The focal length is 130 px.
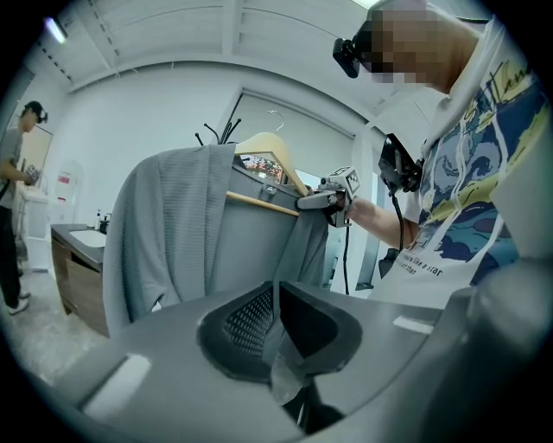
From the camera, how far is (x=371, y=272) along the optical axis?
5.882ft

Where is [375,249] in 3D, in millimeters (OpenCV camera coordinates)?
(1593, 476, 1792)

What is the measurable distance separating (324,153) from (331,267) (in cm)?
146.3

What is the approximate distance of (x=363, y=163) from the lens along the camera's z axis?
1.326m

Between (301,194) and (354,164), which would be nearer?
(301,194)

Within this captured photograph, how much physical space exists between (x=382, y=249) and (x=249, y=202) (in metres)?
2.414

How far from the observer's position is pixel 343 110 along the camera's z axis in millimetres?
1226

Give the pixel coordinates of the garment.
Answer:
(173, 234)

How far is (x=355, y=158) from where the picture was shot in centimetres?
143.0

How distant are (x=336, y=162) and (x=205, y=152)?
5.222 ft

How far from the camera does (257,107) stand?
117.6cm

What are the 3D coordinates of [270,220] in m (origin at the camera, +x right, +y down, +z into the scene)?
(-0.014, 0.000, 0.259)

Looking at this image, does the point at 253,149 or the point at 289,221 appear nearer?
the point at 253,149

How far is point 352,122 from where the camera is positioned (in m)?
1.314

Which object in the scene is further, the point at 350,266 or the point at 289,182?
the point at 350,266

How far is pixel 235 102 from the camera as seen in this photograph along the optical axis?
43.08 inches

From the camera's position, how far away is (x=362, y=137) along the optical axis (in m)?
1.353

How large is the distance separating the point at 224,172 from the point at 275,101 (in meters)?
1.636
